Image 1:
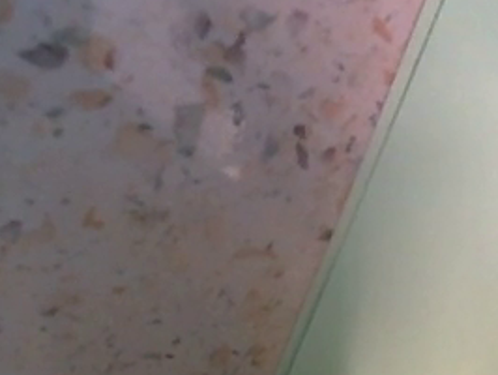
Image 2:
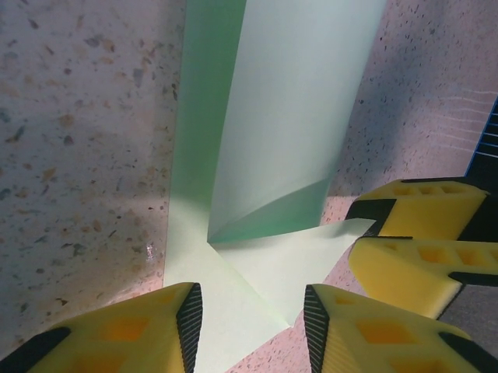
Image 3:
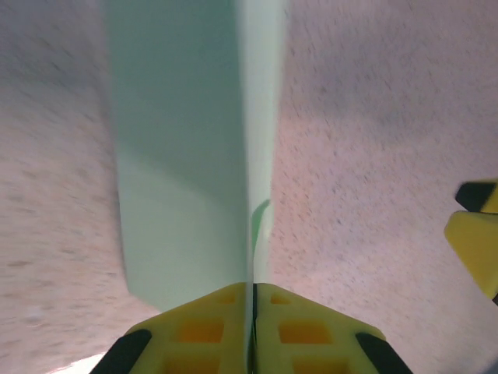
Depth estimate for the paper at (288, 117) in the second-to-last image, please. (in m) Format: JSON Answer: {"result_m": 0.12}
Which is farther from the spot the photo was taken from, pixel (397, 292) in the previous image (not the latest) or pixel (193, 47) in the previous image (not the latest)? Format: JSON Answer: {"result": "pixel (397, 292) in the previous image (not the latest)"}
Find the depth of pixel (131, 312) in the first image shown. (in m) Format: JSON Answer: {"result_m": 0.06}
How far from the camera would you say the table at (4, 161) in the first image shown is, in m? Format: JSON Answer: {"result_m": 0.05}
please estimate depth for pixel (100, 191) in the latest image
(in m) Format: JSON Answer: {"result_m": 0.20}
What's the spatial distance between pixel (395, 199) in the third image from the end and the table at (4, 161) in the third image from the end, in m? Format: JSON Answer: {"result_m": 0.04}
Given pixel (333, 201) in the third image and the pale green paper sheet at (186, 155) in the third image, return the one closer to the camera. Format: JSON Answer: {"result": "pale green paper sheet at (186, 155) in the third image"}
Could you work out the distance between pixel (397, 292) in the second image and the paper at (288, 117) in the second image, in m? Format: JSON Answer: {"result_m": 0.08}
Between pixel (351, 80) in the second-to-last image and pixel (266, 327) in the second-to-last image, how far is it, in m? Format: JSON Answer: {"result_m": 0.14}
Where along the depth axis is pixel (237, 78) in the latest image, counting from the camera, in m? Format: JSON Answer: {"result_m": 0.25}
